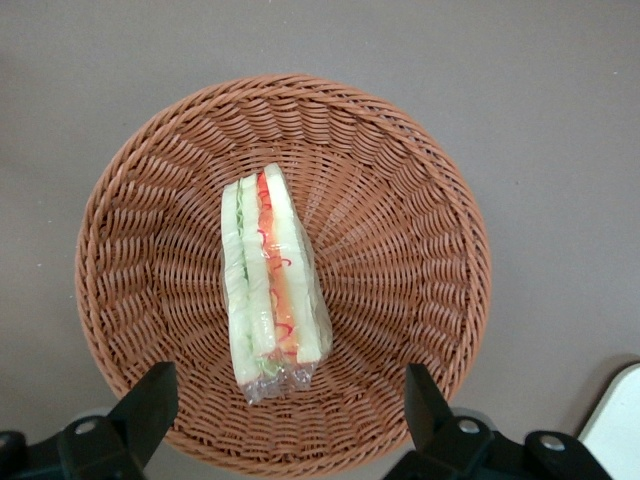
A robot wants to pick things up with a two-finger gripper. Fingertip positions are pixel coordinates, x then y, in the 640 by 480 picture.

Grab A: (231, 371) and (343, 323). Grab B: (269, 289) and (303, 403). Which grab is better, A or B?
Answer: A

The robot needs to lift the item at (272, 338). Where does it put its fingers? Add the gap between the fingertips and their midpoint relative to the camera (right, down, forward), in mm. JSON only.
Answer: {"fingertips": [[229, 354], [338, 327]], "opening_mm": 67, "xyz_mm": [-23, 57, 229]}

